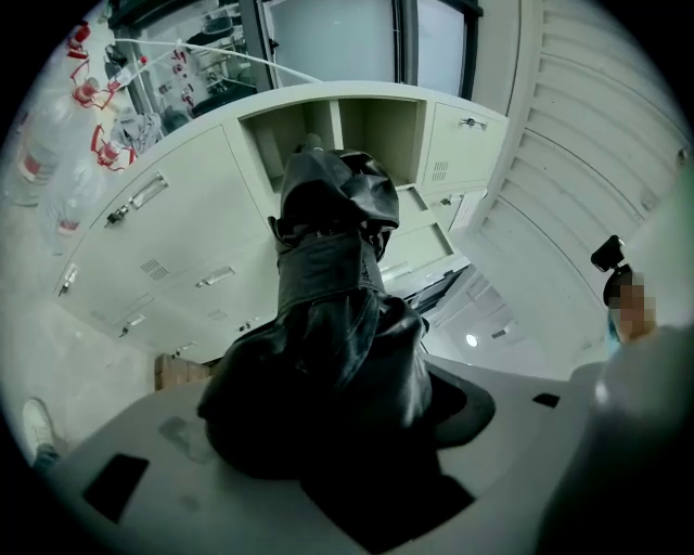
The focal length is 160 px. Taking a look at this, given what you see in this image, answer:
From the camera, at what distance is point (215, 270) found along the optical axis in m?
0.379

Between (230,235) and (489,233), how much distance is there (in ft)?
7.095

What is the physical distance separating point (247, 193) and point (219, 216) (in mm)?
82

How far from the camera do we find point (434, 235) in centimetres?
42.1

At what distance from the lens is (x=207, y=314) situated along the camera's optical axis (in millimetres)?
485

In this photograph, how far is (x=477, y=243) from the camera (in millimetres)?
1552

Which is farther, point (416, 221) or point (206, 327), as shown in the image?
point (206, 327)

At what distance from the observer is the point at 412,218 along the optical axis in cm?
41.5

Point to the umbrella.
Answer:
[325, 305]

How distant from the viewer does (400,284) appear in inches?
14.29

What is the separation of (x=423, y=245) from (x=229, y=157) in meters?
0.475

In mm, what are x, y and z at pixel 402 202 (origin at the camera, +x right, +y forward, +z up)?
(157, 436, 216)

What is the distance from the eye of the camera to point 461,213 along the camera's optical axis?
2.127 ft

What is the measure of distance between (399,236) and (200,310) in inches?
27.26

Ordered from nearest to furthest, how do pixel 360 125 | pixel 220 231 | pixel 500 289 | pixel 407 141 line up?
1. pixel 220 231
2. pixel 407 141
3. pixel 360 125
4. pixel 500 289

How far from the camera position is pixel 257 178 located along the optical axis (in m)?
0.275

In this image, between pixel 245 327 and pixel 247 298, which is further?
pixel 245 327

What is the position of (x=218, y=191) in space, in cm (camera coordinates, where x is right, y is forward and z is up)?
(-25.8, 25.2, 17.0)
